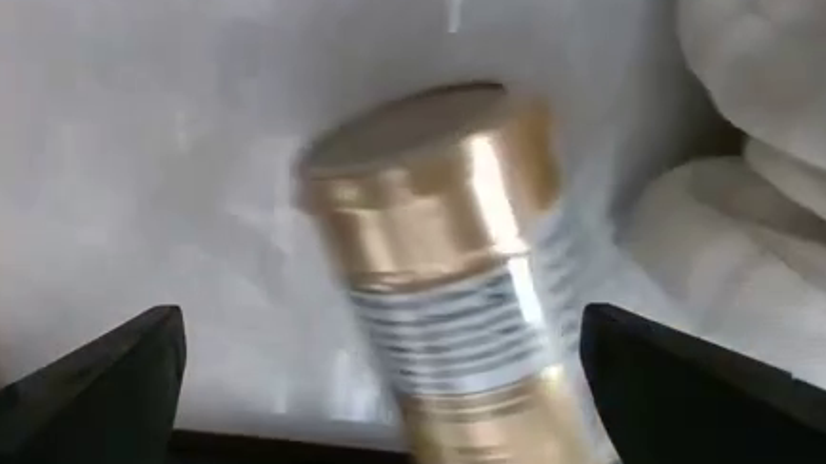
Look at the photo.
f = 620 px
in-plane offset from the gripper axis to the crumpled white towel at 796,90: right by 8 centimeters, then up by 4 centimeters
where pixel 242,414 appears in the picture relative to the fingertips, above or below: below
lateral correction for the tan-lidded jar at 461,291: right
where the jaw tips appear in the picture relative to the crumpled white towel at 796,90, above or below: below
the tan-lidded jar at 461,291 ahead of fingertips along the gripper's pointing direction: 3 centimeters
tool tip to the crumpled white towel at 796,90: 9 centimeters
